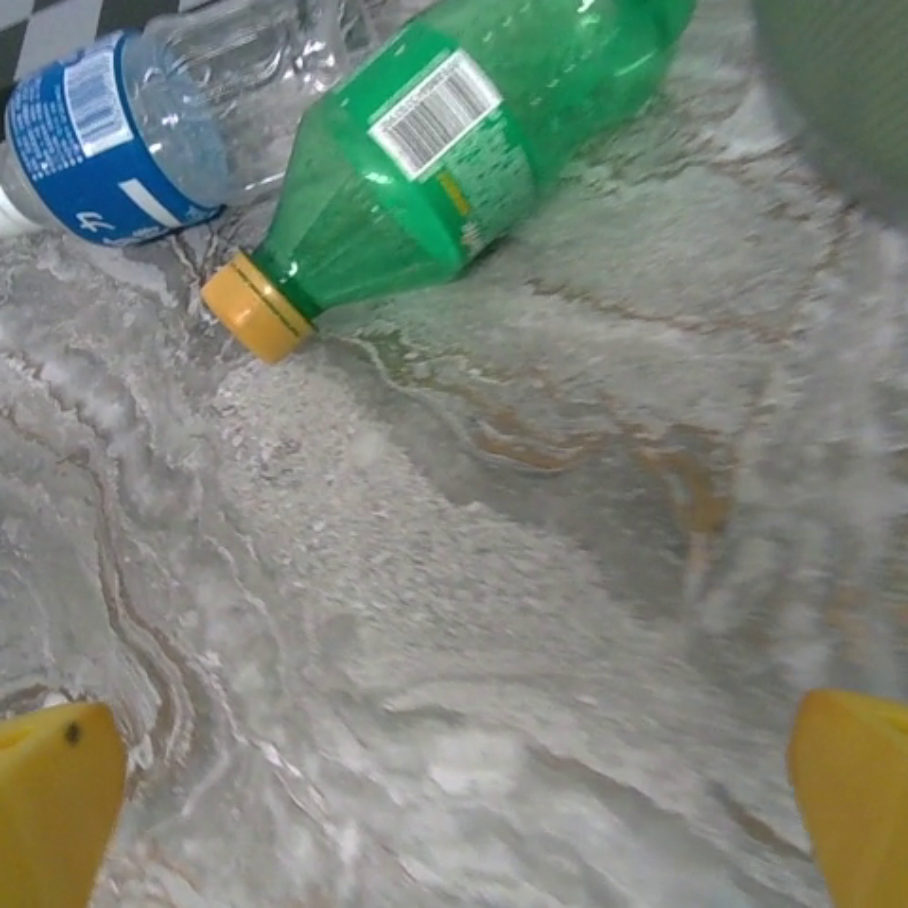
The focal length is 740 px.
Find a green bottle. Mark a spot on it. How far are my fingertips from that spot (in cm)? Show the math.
Where the fingertips would meet: at (457, 734), depth ≈ 9.3 cm
Green bottle: at (436, 150), depth ≈ 18.7 cm
Ahead = object depth − fingertip depth = 18.7 − 9.3 = 9.4 cm
Right of the fingertips ≈ -0.4 cm
Down from the fingertips ≈ -11.3 cm
Total distance = √(ahead² + right² + down²) = √(9.4² + (-0.4)² + (-11.3)²) = 14.7 cm
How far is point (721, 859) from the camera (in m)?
0.152
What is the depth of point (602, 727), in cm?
17.0
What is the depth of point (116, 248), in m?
0.298
